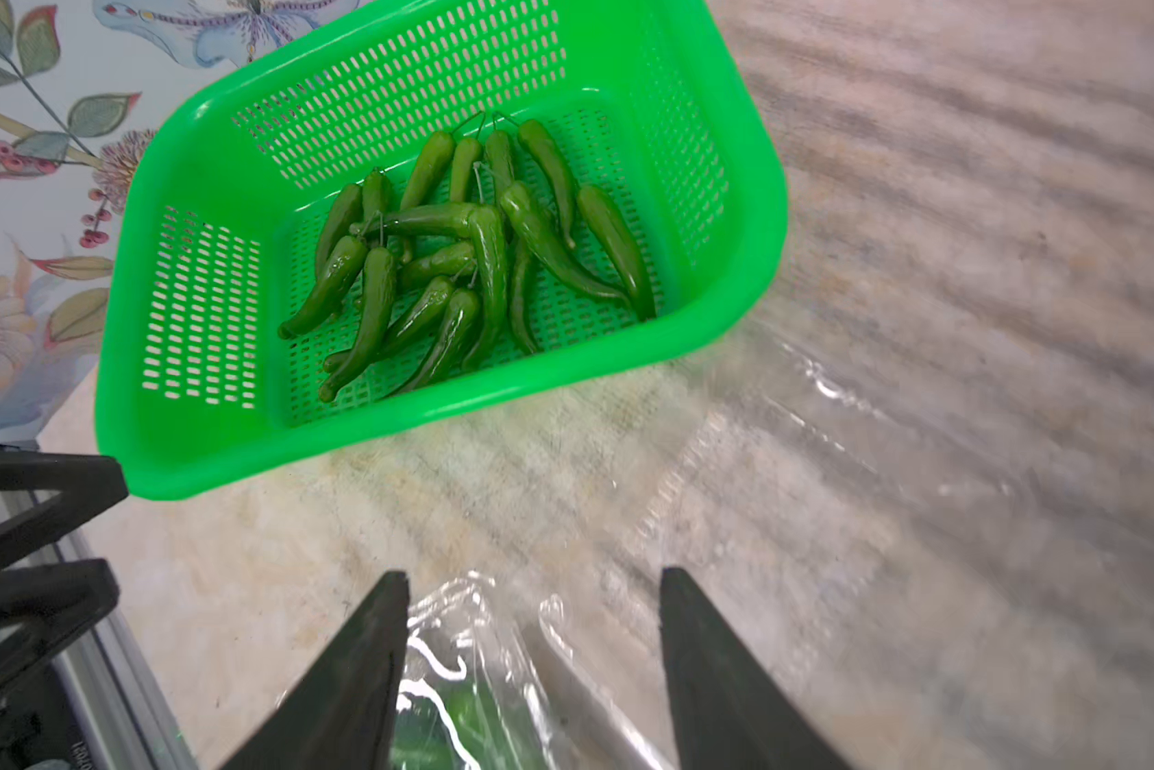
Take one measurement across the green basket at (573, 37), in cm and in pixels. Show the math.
Real span ~ 37.8 cm
Edge pixels: (113, 285), (752, 103)
Span in the image = sqrt((752 - 113)**2 + (285 - 103)**2) = 664 px
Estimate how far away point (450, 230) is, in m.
0.29
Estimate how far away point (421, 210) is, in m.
0.30
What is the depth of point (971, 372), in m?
0.24
